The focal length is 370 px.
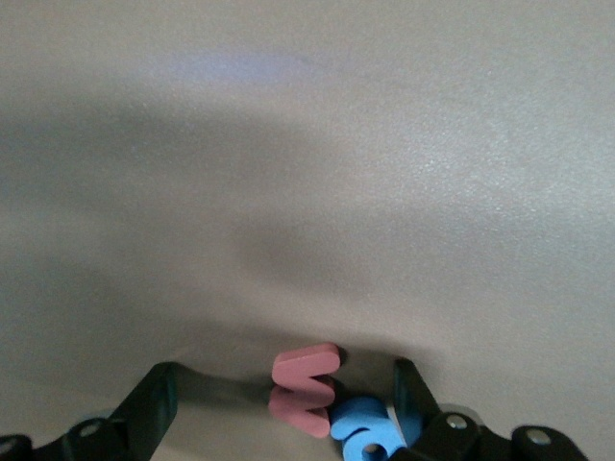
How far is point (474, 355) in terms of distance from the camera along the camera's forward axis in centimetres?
14.2

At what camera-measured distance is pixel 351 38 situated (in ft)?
0.402

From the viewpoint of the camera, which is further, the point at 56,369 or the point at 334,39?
the point at 56,369

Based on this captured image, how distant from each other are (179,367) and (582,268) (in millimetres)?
157

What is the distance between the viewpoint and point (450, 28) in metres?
0.121

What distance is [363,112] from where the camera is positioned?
0.127 m

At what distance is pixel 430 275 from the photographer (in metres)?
0.137

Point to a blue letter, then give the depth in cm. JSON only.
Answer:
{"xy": [369, 431], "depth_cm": 13.8}

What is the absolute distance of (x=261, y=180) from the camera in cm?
13.1

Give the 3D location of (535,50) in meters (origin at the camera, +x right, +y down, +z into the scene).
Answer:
(0.075, -0.060, 0.122)

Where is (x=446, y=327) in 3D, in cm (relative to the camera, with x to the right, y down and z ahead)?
(5.2, 3.6, 14.0)

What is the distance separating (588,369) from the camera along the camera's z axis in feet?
0.470

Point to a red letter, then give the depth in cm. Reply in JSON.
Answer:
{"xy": [307, 387], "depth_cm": 13.9}

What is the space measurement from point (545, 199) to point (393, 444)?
0.347ft

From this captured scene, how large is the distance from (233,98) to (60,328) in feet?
0.360

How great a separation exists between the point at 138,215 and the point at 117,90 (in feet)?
0.142

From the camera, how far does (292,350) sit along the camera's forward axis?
0.142 m
